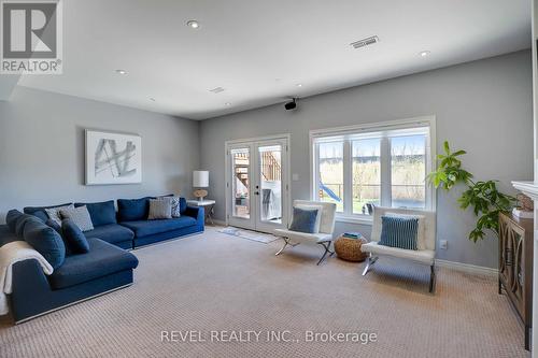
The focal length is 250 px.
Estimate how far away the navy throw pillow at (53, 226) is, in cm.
310.7
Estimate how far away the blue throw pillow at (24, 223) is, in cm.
294.4
